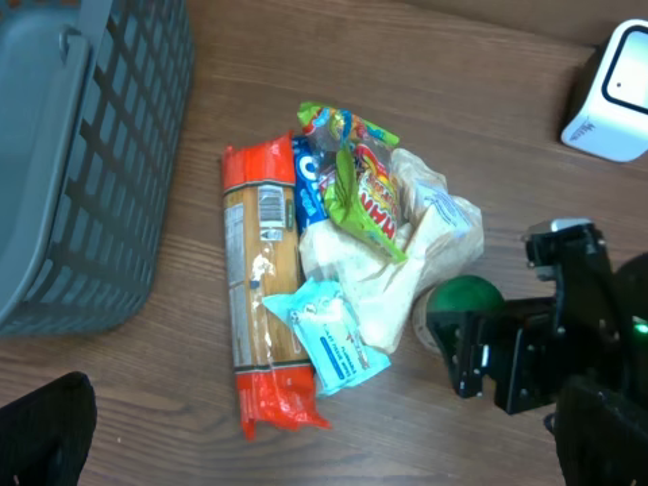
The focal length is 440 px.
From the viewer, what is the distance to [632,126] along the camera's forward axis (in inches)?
18.43

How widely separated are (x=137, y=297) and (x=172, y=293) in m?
0.065

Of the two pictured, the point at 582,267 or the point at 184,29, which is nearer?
the point at 582,267

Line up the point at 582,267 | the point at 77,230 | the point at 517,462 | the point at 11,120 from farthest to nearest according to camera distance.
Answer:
the point at 11,120, the point at 517,462, the point at 582,267, the point at 77,230

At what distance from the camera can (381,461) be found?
1.394ft

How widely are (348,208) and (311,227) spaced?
2.19 inches

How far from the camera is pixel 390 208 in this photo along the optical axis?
1.388 feet

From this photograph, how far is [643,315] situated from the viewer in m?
0.210

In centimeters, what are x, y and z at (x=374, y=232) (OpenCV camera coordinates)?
(4.6, -0.9, 40.4)

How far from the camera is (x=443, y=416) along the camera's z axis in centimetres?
43.8

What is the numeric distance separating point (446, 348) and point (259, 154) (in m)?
0.261

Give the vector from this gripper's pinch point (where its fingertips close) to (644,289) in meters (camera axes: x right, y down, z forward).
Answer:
(0.155, -0.012, 0.115)

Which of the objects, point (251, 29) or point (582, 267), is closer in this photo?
point (582, 267)

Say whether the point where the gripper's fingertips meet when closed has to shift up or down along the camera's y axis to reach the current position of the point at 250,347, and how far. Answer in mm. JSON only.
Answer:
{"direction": "down", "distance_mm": 62}

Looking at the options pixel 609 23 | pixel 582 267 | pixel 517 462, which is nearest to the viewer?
pixel 582 267

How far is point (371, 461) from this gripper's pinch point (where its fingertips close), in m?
0.378

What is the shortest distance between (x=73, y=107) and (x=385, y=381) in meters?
0.362

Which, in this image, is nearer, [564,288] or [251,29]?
[564,288]

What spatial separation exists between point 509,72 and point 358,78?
7.52 inches

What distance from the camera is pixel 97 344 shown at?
44.3 centimetres

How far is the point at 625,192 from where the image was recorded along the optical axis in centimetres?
51.1

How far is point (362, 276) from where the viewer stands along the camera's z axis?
429 millimetres

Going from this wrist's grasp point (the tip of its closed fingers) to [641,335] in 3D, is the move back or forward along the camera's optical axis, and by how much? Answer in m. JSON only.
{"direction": "forward", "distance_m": 0.118}

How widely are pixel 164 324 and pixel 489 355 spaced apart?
0.316 m

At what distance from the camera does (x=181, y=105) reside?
17.90 inches

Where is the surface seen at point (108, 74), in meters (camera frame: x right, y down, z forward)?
(-0.135, -0.105, 0.272)

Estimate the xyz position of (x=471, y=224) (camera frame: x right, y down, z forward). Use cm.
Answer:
(15.5, -1.9, 46.2)
